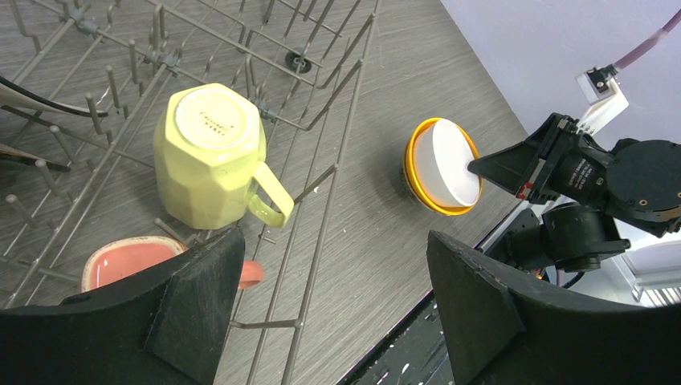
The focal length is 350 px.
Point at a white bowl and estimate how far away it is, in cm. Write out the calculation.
Position in the image: (443, 152)
Opposite edges: (435, 123), (454, 206)
Apparent size = sqrt((454 - 435)^2 + (206 - 123)^2) = 85 px
Actual size: about 10.5 cm
Depth = focal length * actual size / apparent size = 350 * 10.5 / 85 = 43.2 cm
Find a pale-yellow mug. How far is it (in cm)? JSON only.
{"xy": [214, 170], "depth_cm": 22.1}
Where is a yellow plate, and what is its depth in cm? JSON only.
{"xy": [412, 180], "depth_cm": 42.3}
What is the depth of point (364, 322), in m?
0.396
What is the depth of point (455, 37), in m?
0.718
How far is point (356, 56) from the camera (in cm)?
54.6
